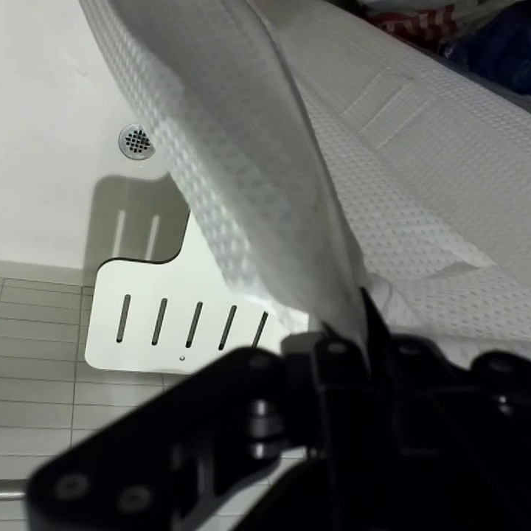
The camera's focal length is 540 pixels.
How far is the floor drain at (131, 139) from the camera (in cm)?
156.0
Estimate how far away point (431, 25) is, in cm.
139.5
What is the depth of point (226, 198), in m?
0.155
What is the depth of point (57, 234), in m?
1.702
